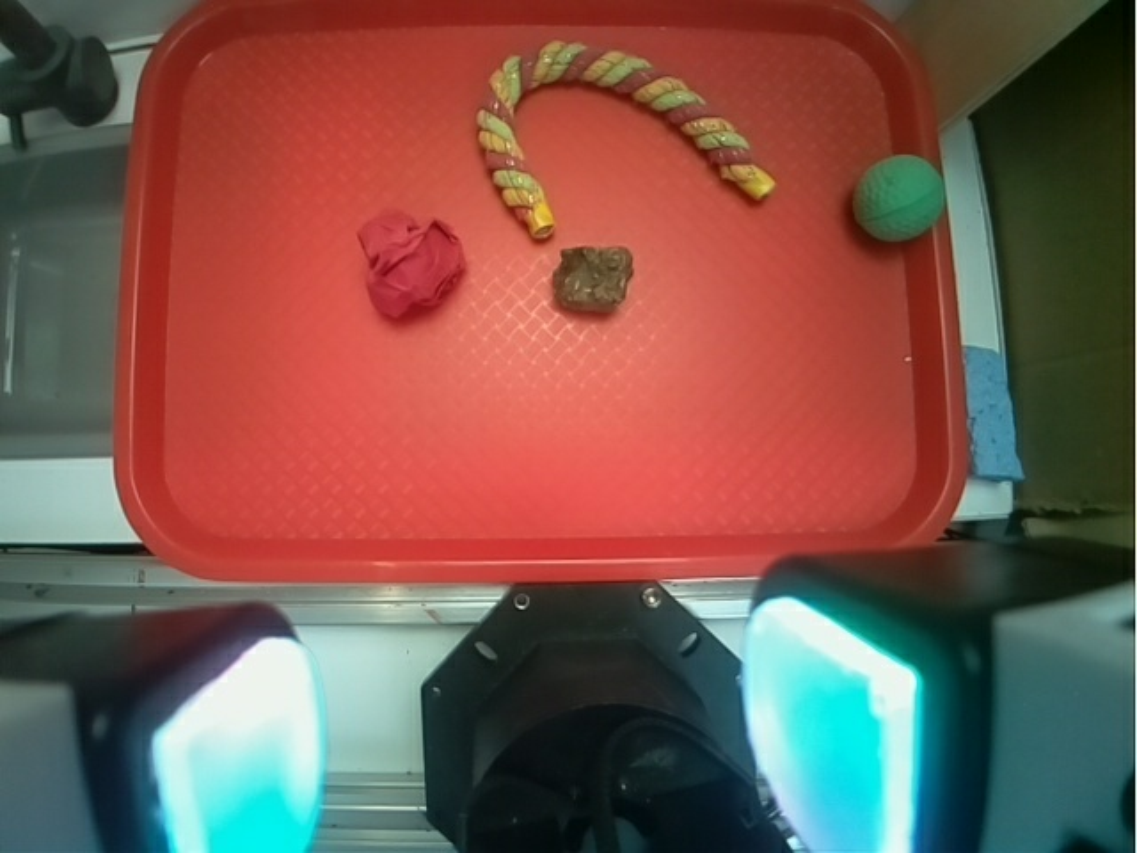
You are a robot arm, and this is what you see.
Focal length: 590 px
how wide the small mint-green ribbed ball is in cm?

4.1 centimeters

